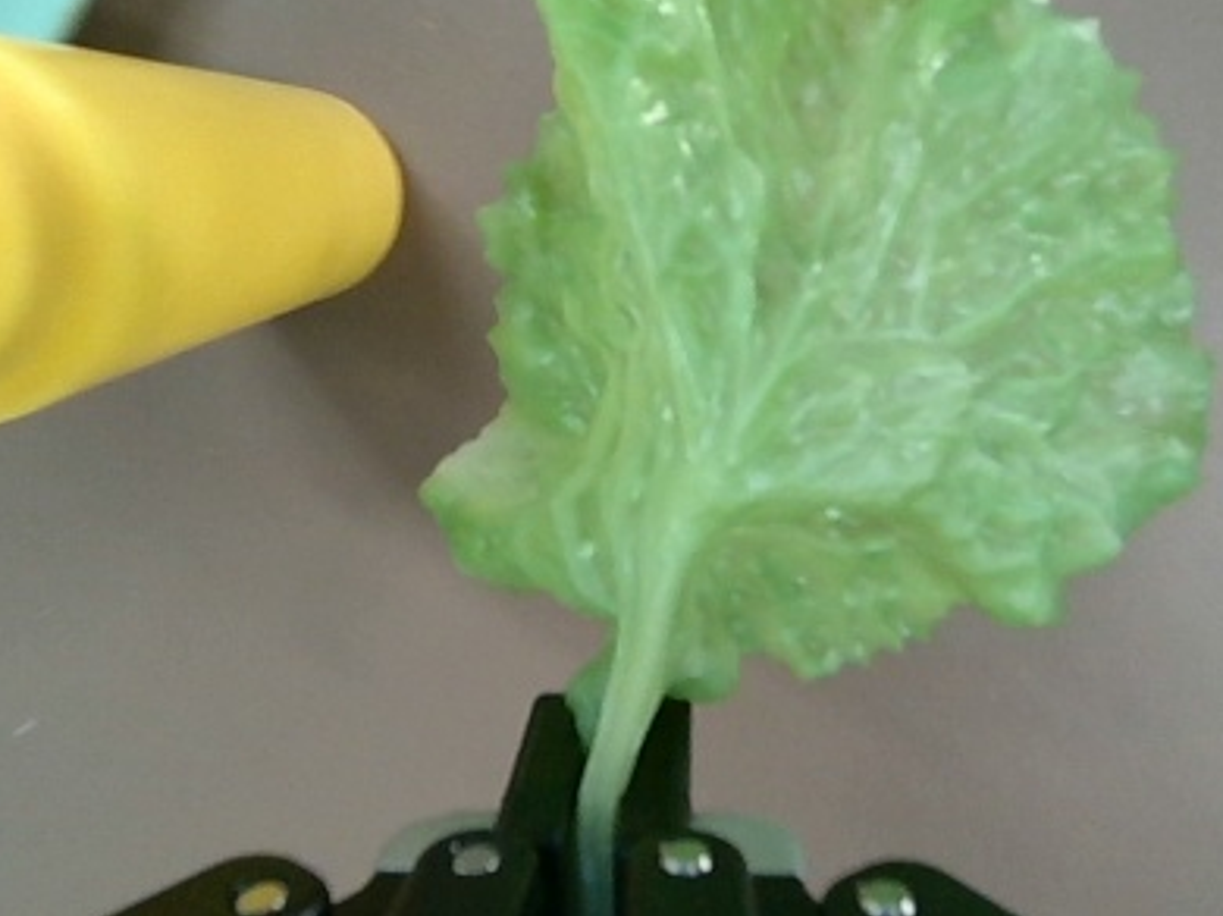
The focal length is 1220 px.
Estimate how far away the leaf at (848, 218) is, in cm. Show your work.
Physical size ~ 9.2 cm
Edge pixels: (499, 373), (1135, 91)
Apparent size = sqrt((1135 - 499)**2 + (373 - 91)**2) = 696 px
Distance = focal length * physical size / apparent size = 1220 * 9.2 / 696 = 16.1 cm
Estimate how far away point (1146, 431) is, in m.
0.151
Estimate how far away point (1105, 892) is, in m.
0.289
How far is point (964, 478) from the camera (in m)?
0.148
